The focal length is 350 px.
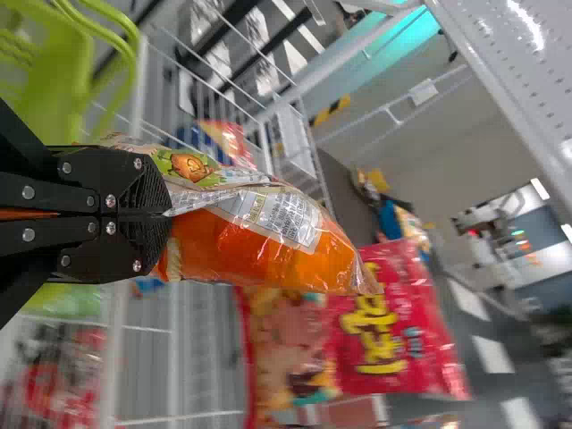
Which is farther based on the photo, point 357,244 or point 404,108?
point 404,108

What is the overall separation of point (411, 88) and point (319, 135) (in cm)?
60.3

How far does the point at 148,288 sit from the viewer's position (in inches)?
22.18

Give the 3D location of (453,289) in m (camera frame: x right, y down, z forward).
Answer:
(2.662, 1.253, 5.707)

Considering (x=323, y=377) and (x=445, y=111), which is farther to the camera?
(x=445, y=111)

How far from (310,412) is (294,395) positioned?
0.022 metres

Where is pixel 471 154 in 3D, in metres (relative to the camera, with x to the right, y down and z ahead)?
(0.902, -0.291, 1.742)

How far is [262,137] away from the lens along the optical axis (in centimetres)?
65.7

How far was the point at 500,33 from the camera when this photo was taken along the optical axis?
1.400ft

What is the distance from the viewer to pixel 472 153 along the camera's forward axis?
5.696ft

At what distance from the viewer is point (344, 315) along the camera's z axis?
0.359 meters

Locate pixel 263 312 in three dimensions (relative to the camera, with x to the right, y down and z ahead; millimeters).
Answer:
(-29, 108, 381)

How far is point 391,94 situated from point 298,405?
1.868 m

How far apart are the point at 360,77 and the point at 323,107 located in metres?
0.306

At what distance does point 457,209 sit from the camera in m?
2.192

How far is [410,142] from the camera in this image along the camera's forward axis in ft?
5.731

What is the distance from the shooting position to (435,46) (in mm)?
1810

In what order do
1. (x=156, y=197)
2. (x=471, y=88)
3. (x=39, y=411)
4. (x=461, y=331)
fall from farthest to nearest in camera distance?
(x=461, y=331), (x=471, y=88), (x=39, y=411), (x=156, y=197)

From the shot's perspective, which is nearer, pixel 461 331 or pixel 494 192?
pixel 494 192

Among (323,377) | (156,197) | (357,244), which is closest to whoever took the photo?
(156,197)

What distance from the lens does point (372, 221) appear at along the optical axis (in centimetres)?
151.4

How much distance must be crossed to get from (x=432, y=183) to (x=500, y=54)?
1571 millimetres

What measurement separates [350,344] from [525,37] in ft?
1.323
